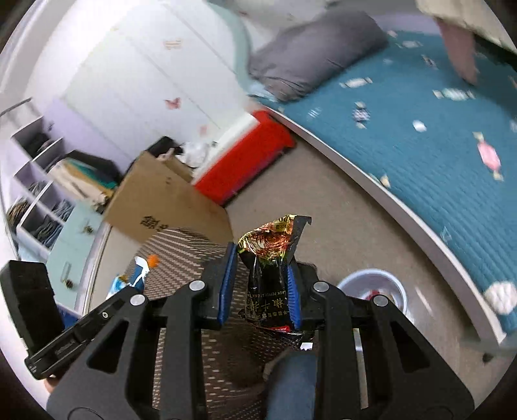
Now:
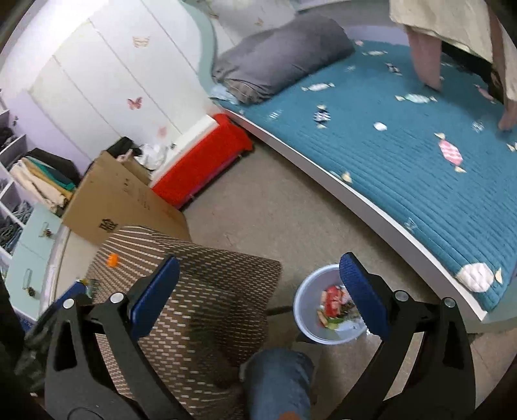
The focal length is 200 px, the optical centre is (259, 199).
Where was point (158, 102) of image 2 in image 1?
[196, 101]
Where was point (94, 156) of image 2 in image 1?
[135, 156]
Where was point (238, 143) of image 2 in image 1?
[280, 140]
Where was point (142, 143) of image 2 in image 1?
[182, 142]
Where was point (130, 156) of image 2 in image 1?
[171, 155]
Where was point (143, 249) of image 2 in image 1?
[181, 254]
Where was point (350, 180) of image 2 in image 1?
[388, 184]
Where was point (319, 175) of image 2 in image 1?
[359, 178]
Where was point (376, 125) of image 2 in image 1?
[415, 124]
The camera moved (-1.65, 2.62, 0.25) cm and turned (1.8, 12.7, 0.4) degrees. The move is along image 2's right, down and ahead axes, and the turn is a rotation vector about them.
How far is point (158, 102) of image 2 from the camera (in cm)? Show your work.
In image 1: (196, 101)
Lens distortion: too large to triangulate
Depth by eye ≈ 130.0 cm
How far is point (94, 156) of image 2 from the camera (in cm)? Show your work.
In image 1: (135, 156)
Lens distortion: too large to triangulate
Depth by eye ≈ 122.9 cm
